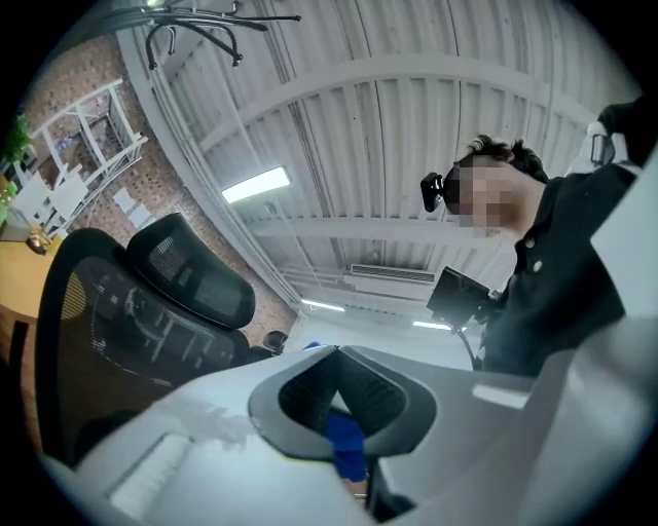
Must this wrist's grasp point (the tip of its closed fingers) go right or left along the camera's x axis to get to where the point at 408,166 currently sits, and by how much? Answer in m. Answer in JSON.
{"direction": "right", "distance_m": 0.813}

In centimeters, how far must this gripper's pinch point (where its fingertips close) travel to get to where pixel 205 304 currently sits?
36.2

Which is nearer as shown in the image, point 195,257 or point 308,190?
point 195,257

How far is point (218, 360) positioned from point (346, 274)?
8.449ft

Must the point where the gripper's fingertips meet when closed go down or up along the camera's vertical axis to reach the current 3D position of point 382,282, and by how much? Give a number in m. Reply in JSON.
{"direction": "down", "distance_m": 0.224}

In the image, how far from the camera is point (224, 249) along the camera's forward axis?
267.8cm

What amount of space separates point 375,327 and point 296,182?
393.4 cm

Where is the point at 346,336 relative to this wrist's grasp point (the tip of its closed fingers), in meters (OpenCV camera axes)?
(0.394, 1.940, 4.035)

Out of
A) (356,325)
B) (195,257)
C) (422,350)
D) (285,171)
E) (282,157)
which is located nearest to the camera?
(195,257)

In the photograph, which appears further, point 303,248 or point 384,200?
point 303,248

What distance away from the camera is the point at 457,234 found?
1609 millimetres

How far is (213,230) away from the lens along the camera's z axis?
2418 millimetres

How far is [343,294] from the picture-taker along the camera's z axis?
12.908 feet

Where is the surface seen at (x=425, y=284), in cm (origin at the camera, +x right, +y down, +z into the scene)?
(151.3, 29.6, 231.7)

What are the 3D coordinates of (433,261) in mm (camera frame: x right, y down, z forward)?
(1647, -76, 2283)

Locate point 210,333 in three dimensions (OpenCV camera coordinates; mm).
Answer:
(-309, 171, 314)

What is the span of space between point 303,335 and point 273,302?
1.41 m

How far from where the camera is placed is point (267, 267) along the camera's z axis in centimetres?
331.4

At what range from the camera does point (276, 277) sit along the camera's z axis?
3607mm

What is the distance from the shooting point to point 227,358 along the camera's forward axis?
1.162 feet

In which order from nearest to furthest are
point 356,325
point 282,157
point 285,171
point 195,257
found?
point 195,257 < point 285,171 < point 282,157 < point 356,325

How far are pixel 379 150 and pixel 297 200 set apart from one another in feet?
4.51

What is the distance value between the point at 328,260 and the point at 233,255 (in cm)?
197.8

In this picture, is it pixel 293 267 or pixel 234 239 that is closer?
pixel 234 239

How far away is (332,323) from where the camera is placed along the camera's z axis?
4.49 m

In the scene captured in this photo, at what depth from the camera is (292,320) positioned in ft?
16.32

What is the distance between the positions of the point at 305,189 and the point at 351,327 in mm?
3713
